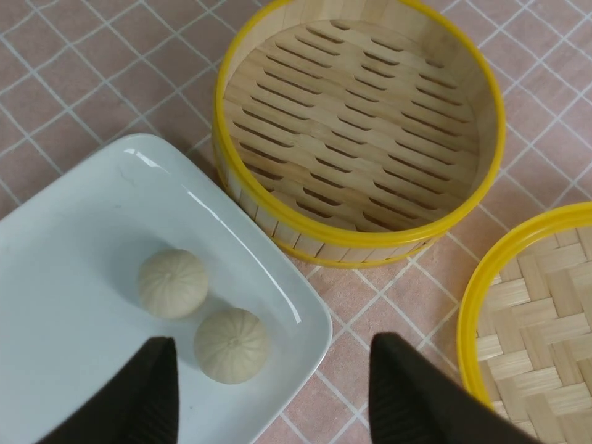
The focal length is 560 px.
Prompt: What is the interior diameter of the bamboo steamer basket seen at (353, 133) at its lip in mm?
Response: Around 205 millimetres

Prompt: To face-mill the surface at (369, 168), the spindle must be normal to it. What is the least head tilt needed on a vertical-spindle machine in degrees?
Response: Around 3 deg

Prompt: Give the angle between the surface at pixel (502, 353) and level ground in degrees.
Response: Around 6 deg

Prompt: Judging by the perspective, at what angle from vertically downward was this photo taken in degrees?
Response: Around 23 deg

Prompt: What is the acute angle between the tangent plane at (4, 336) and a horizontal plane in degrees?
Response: Around 2 deg

